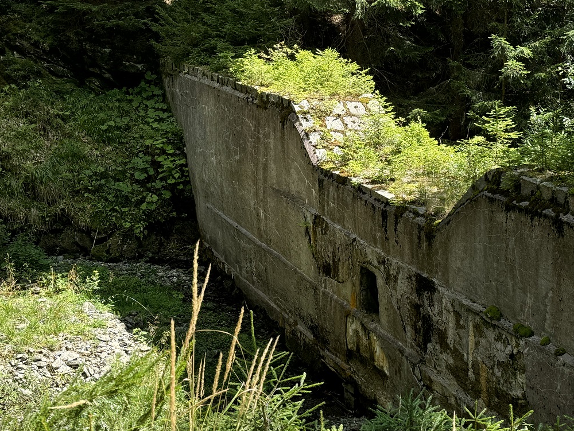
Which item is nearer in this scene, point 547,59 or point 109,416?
point 109,416

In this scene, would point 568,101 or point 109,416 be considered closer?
point 109,416

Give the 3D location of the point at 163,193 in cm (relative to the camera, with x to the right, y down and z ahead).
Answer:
(-229, -40, 1450)

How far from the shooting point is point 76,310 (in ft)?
32.2

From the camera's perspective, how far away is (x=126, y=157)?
14.8m

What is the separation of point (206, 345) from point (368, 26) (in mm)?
8034

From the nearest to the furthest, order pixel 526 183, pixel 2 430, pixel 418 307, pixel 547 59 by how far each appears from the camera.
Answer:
pixel 2 430 → pixel 526 183 → pixel 418 307 → pixel 547 59

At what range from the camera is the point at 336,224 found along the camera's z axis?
8915 mm

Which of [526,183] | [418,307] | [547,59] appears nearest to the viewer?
[526,183]

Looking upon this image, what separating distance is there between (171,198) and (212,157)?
2.15 meters

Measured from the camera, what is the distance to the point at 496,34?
13938 mm

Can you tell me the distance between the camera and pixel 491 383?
21.9 ft

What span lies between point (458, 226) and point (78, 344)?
463cm

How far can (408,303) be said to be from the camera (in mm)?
7747

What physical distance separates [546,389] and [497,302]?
862 millimetres

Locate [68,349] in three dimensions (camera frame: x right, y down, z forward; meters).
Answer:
(-2.45, 1.50, 8.71)

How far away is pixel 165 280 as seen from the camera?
1254cm

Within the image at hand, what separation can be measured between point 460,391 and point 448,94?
338 inches

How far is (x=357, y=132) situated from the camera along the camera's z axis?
953 centimetres

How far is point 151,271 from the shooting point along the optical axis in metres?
13.0

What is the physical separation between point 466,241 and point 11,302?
5.88 metres

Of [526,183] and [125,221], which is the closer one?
[526,183]

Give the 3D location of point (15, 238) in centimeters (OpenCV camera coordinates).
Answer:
(-457, 40, 1327)
